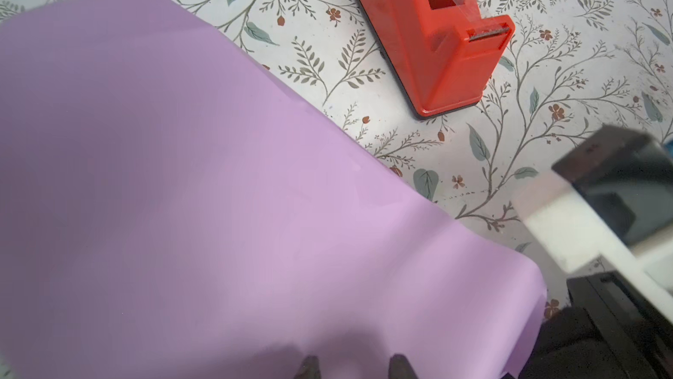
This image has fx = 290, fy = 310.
<question>To get to the lilac paper at [195, 239], does the red tape dispenser need to travel up or down in the frame?</question>
<answer>down</answer>
<question>Compared to the red tape dispenser, does the lilac paper at [195, 239] lie to the left or the right in this wrist-camera image?</question>
<answer>left</answer>
<question>would the red tape dispenser travel farther from the camera or closer to it on its way to the lilac paper at [195, 239]?</question>
<answer>closer</answer>
